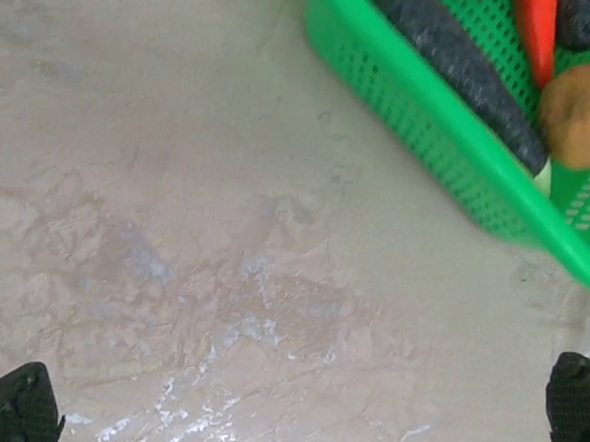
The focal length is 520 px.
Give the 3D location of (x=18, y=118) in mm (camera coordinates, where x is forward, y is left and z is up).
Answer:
(241, 129, 48)

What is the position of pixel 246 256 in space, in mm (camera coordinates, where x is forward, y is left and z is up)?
(270, 25, -18)

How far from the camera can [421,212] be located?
12.03 inches

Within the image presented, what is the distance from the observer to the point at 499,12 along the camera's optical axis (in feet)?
1.07

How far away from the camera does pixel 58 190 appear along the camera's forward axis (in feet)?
0.80

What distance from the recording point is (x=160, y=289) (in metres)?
0.26

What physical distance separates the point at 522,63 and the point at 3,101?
0.30 metres

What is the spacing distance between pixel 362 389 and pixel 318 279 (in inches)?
2.52

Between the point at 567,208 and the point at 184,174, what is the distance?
8.81 inches

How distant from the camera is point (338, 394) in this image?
279 mm

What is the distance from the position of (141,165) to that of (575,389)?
21.5 centimetres

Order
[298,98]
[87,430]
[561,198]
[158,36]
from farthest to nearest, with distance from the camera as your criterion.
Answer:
[561,198] > [298,98] > [158,36] > [87,430]

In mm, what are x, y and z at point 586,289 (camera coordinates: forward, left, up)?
(340, -190, -45)

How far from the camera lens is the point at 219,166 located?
0.884ft

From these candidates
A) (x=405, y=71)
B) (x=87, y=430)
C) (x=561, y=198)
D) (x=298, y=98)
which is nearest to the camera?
(x=405, y=71)

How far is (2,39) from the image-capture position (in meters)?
0.24

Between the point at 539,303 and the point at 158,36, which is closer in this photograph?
the point at 158,36

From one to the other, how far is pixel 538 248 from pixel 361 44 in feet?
0.64

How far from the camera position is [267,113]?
28.1cm

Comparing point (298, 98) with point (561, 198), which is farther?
point (561, 198)

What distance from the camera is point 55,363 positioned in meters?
0.24

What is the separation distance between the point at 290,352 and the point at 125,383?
82 mm

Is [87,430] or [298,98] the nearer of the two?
[87,430]
